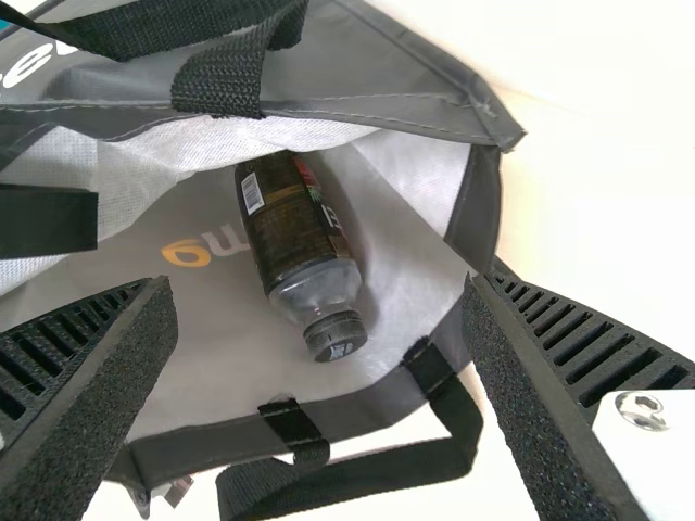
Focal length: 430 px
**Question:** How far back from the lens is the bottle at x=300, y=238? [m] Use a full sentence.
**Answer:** Relative to the camera, the bottle at x=300, y=238 sits at a depth of 0.284 metres.

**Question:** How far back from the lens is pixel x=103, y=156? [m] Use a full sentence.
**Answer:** Relative to the camera, pixel x=103, y=156 sits at a depth of 0.156 metres.

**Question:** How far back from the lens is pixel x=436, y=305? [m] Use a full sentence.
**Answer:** Relative to the camera, pixel x=436, y=305 sits at a depth of 0.284 metres.

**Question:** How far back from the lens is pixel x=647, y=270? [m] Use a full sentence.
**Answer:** Relative to the camera, pixel x=647, y=270 sits at a depth of 0.285 metres.

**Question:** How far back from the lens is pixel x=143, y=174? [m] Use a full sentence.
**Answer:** Relative to the camera, pixel x=143, y=174 sits at a depth of 0.168 metres.

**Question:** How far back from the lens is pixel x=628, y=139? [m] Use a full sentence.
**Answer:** Relative to the camera, pixel x=628, y=139 sits at a depth of 0.320 metres.

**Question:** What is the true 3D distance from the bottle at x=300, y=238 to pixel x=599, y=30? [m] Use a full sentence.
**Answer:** Between the bottle at x=300, y=238 and pixel x=599, y=30, the distance is 0.240 metres.

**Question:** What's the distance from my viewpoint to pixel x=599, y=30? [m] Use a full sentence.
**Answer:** Pixel x=599, y=30 is at a depth of 0.278 metres.

